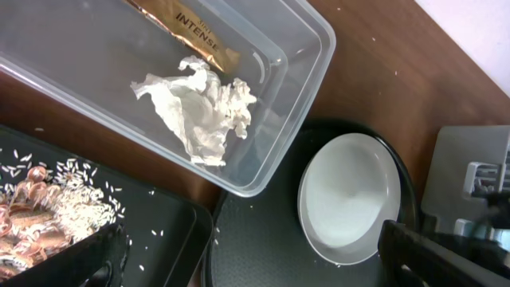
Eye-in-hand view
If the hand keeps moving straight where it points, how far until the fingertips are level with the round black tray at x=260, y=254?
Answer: 164 mm
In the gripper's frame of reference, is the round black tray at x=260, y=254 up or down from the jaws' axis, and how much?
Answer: 201 mm down
